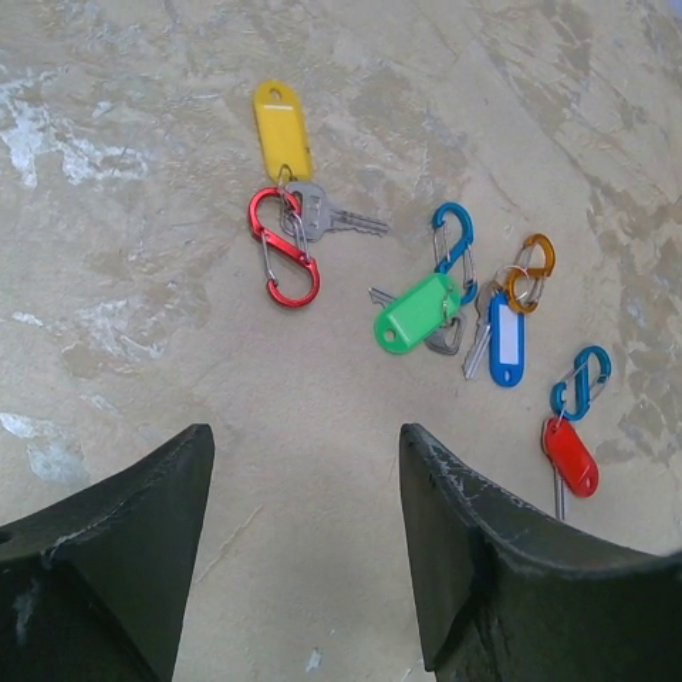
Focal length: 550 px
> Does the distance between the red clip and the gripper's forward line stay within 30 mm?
yep
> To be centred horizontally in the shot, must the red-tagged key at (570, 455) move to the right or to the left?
left
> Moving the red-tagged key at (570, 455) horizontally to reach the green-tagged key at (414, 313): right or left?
left
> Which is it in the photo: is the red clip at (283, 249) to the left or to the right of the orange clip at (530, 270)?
left
